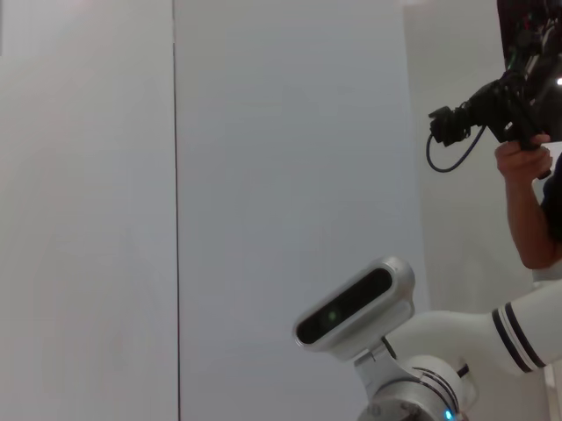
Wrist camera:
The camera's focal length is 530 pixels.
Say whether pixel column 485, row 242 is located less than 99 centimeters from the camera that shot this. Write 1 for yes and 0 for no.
0
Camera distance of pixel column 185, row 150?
87.0 centimeters
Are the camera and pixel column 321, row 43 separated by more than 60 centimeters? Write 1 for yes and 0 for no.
1
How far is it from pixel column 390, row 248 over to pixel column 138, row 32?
49.0 centimeters
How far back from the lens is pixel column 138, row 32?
78.7 centimeters
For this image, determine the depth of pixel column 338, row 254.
80.9 centimeters
